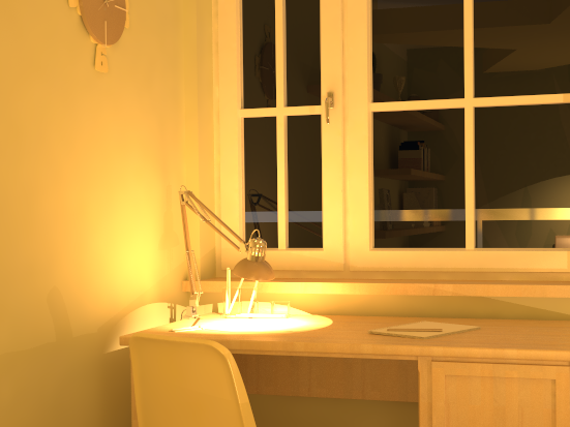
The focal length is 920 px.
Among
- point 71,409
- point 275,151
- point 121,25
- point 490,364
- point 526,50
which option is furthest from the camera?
point 275,151

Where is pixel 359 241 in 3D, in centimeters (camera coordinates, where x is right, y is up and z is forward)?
(28, -10, 343)

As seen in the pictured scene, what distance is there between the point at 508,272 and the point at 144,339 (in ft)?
4.78

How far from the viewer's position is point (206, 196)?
357cm

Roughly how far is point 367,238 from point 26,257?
1.33 meters

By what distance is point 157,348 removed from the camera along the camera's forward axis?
235cm

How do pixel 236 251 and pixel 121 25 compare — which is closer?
pixel 121 25

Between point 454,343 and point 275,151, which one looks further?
point 275,151

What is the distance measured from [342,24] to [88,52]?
1.03 metres

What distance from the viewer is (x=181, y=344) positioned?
228 cm

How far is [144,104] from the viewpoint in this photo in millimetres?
3219

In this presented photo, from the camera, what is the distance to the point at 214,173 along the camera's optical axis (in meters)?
3.64

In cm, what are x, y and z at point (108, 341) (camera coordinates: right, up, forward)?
(-57, -41, 297)

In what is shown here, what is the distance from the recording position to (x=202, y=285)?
136 inches

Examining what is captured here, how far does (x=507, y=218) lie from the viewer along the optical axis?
327 cm

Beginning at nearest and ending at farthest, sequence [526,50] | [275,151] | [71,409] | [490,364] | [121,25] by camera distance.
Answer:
[490,364] → [71,409] → [121,25] → [526,50] → [275,151]

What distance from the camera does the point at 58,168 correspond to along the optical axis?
2719 millimetres

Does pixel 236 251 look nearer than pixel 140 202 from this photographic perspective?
No

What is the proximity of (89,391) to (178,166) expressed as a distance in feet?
3.18

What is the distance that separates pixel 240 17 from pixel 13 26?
1.24 meters

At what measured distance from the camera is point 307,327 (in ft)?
9.73

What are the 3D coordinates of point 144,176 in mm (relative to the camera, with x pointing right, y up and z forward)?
(-487, 129, 3211)

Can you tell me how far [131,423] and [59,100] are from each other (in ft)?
3.29
